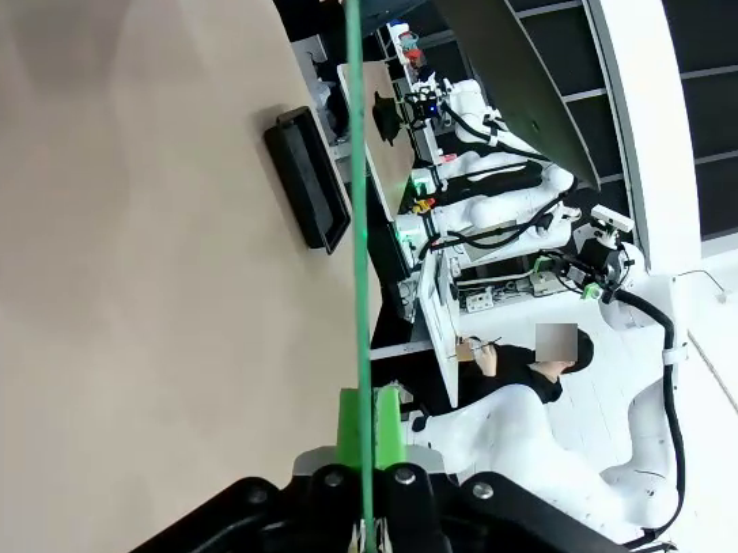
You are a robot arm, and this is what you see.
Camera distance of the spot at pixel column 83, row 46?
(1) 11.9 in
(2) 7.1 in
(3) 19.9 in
1
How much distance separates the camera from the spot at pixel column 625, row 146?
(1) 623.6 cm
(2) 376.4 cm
2
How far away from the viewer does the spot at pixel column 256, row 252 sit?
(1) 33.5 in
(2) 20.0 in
2
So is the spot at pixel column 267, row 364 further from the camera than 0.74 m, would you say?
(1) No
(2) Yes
1
